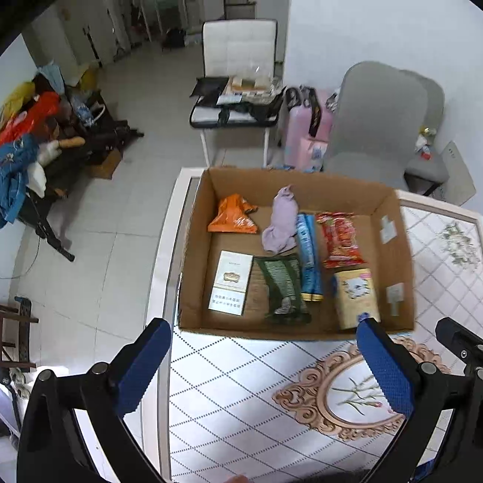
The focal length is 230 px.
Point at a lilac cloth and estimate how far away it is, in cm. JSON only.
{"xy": [282, 221], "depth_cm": 37.9}
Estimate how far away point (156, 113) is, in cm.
154.6
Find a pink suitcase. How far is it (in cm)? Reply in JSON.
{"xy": [305, 134], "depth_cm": 96.8}
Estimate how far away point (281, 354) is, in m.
0.35
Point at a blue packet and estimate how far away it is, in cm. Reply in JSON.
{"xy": [308, 256], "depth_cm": 37.8}
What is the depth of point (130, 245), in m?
1.15
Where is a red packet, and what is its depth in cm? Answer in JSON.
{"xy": [340, 240], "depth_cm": 38.0}
